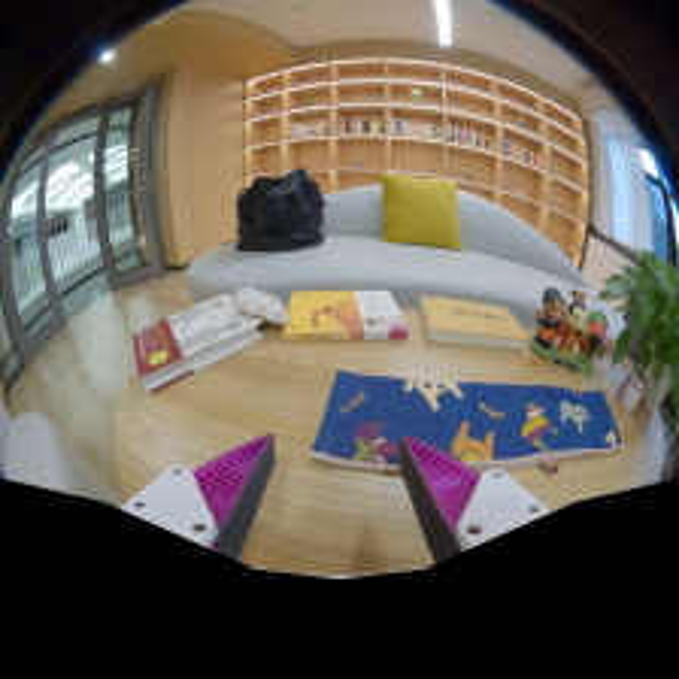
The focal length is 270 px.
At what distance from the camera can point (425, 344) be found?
42.2 centimetres

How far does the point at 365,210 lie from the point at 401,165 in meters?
1.52

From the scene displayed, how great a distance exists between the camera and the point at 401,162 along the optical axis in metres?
2.16

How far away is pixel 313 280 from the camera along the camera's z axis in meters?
0.83

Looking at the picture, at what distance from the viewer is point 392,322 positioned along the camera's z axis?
442 mm

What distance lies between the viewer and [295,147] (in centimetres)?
229.8

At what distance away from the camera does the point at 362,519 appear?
19.7cm

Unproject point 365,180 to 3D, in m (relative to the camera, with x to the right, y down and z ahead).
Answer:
(0.260, -1.626, 2.375)

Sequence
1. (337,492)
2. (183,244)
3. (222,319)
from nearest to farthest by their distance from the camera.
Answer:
(337,492)
(222,319)
(183,244)

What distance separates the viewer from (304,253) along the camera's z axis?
3.289 feet

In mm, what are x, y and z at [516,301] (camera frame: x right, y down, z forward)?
(625, -131, 779)

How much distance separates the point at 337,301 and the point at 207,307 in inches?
9.71

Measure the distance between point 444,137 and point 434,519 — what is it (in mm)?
2806

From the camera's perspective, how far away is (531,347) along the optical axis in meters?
0.41

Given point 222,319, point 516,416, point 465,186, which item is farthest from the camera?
point 465,186

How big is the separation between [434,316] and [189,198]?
2.34 metres

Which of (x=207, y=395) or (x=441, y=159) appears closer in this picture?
(x=207, y=395)

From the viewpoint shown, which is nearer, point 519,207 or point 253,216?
point 253,216

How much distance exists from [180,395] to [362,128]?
2.85 m

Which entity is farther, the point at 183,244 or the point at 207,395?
the point at 183,244

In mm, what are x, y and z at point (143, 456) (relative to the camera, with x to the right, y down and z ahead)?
(-233, 140, 224)

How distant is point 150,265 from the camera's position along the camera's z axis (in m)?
1.92

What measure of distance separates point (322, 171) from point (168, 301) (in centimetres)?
194.4
